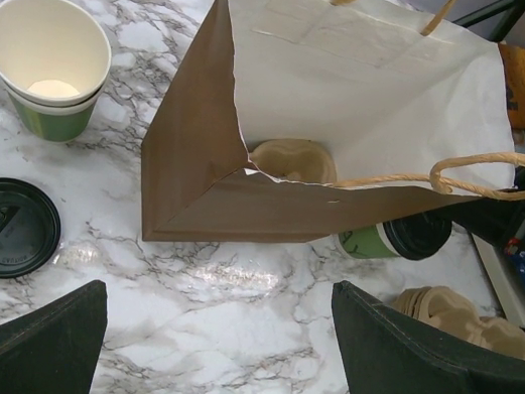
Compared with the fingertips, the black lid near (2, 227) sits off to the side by 8.3 inches left.
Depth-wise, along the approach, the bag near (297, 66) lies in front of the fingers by 8.6 inches.
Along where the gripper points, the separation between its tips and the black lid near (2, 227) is 6.3 inches.
